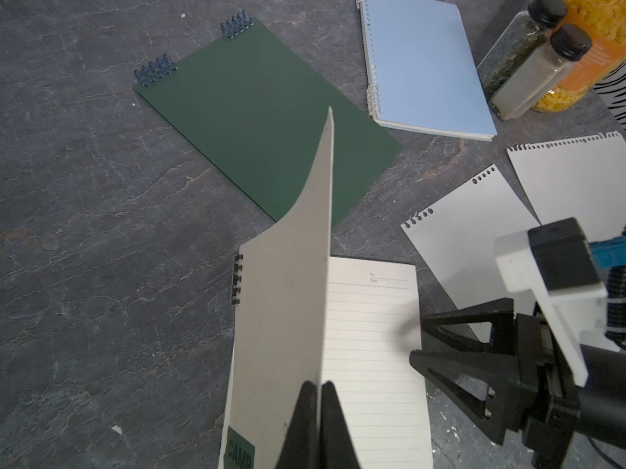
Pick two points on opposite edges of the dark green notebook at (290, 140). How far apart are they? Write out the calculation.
True size: about 26.4 cm
Opposite edges: (191, 54), (357, 199)
Size in the image = sqrt((357 - 191)^2 + (199 - 54)^2) = 220 px
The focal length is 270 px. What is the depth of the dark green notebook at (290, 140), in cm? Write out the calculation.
Depth = focal length * true size / size in the image = 270 * 26.4 / 220 = 32.4 cm
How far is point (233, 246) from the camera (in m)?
0.263
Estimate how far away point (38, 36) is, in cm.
29.6
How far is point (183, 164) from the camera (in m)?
0.280
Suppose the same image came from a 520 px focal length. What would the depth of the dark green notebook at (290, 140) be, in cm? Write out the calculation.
Depth = focal length * true size / size in the image = 520 * 26.4 / 220 = 62.4 cm
